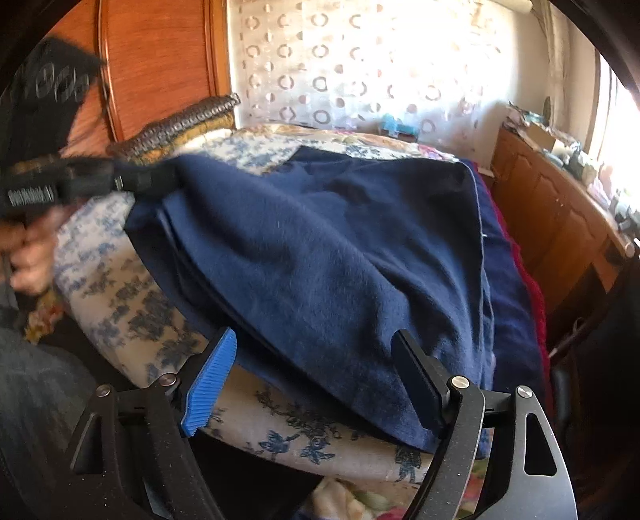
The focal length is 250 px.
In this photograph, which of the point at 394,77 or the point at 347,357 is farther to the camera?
the point at 394,77

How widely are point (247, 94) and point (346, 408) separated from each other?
2.523 metres

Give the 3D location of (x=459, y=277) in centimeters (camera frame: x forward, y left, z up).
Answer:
(16.7, -11.2, -0.9)

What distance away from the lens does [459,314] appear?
139mm

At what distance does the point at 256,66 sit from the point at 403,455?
250.6 centimetres

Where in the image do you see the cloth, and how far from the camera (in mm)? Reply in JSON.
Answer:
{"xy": [340, 259], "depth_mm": 130}

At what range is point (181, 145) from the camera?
41.8cm

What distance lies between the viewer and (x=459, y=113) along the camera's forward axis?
1441mm

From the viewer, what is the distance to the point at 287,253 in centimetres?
12.5

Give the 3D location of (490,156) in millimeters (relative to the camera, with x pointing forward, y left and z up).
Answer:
(1573, -1529, 938)

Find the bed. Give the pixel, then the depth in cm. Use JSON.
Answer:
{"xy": [132, 316], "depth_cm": 17.1}

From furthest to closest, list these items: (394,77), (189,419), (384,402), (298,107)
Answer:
(298,107) > (394,77) > (384,402) > (189,419)

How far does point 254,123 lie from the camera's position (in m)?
2.096

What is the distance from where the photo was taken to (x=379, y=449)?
0.108 metres

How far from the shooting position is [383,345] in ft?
0.377

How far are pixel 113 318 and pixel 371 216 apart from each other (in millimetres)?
258

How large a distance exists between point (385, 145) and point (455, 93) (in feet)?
3.320

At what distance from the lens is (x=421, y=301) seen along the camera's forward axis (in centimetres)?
14.0

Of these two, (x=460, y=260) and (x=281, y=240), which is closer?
(x=281, y=240)
